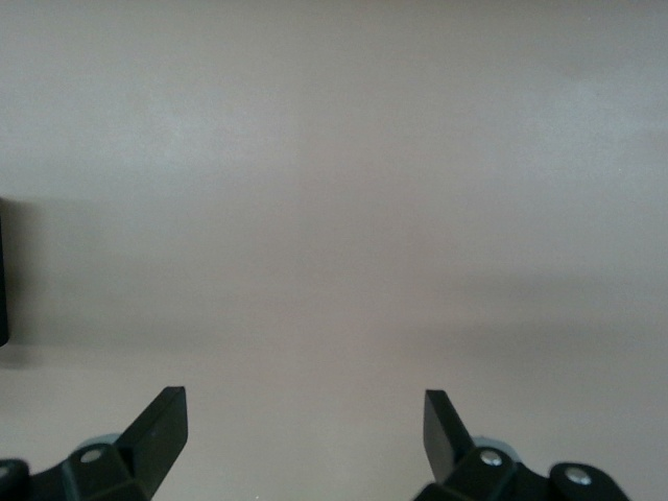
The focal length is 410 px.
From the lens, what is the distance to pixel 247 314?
58.3 centimetres

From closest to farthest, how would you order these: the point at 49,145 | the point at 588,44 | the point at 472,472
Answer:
the point at 472,472 < the point at 588,44 < the point at 49,145

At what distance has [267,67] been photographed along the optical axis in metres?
0.53

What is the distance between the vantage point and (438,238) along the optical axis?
0.56m

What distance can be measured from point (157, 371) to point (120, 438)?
1.784 ft

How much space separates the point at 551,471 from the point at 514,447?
0.59 meters

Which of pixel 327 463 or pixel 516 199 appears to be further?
pixel 327 463

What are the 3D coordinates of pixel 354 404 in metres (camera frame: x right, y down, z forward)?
(0.026, 0.226, 0.598)

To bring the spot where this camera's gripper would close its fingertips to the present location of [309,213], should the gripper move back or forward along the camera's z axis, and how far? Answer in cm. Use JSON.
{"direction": "forward", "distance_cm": 39.4}

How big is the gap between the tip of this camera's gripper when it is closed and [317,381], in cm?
45.0

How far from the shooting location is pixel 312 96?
53.5 centimetres

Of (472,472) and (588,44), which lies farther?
(588,44)

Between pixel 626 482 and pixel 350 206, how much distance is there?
583mm

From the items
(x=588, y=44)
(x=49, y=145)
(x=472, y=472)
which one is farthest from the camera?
(x=49, y=145)

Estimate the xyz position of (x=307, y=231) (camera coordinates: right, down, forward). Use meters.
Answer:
(-0.041, -0.029, 0.562)

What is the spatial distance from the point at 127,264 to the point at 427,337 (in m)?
0.44

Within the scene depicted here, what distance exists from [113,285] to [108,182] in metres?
0.15

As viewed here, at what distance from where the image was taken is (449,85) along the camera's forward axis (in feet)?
1.73

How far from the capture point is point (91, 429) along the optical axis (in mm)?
619

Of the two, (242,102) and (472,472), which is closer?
(472,472)

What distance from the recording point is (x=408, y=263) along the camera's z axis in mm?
563

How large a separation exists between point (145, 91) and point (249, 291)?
30.7 centimetres

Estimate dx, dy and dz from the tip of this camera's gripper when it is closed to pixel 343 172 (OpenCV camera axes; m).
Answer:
(0.021, -0.167, 0.384)

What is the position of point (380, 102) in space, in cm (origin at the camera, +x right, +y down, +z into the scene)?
(5.8, -19.7, 53.2)

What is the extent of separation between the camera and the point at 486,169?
1.771 ft

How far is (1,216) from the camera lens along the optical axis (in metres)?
0.57

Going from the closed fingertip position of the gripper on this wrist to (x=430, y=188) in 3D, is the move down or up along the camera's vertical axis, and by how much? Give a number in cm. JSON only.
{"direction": "up", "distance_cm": 14.6}
